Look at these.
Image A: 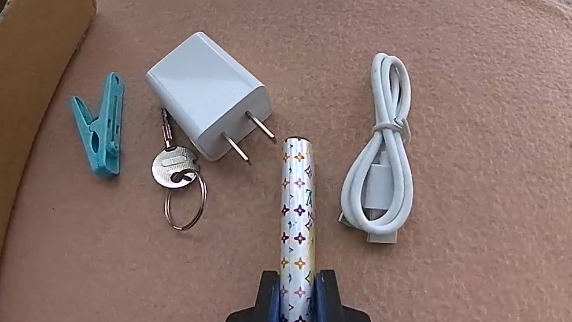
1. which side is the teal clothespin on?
left
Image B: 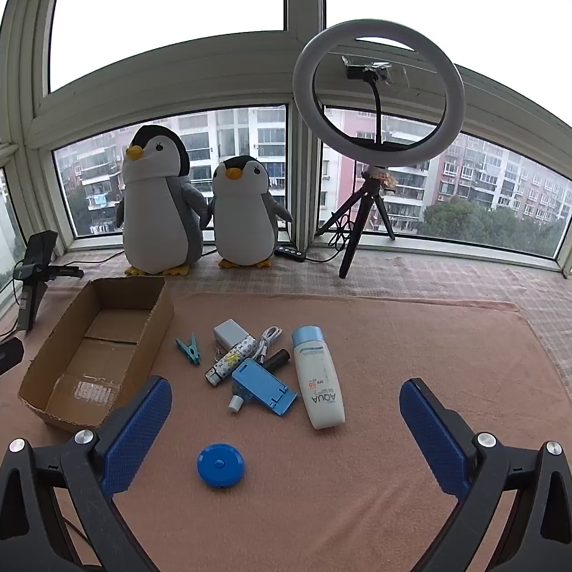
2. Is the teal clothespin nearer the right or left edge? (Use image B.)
left
